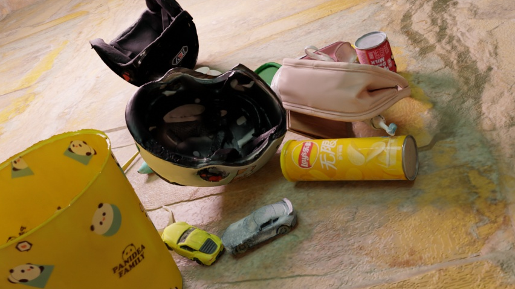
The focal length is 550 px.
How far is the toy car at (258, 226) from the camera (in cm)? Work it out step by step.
Edge pixels: (222, 244), (294, 210)
True span across the line of sight ~ 12.0 cm
Span in pixels = sqrt((294 - 222)**2 + (244 - 210)**2) = 80 px
Depth = focal length * true span / span in pixels = 550 * 12.0 / 80 = 82.5 cm
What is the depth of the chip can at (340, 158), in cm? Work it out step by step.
Edge pixels: (279, 158), (418, 158)
True span across the line of sight ~ 21.9 cm
Span in pixels = 418 - 279 = 139 px
Depth = focal length * true span / span in pixels = 550 * 21.9 / 139 = 86.7 cm
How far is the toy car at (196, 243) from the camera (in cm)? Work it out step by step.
Edge pixels: (163, 230), (220, 254)
True span across the line of sight ~ 9.6 cm
Span in pixels = sqrt((220 - 163)**2 + (254 - 230)**2) = 62 px
Depth = focal length * true span / span in pixels = 550 * 9.6 / 62 = 85.2 cm
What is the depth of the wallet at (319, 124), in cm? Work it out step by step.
Edge pixels: (287, 121), (353, 135)
True span across the line of sight ~ 12.0 cm
Span in pixels = sqrt((353 - 287)**2 + (135 - 121)**2) = 67 px
Depth = focal length * true span / span in pixels = 550 * 12.0 / 67 = 98.5 cm
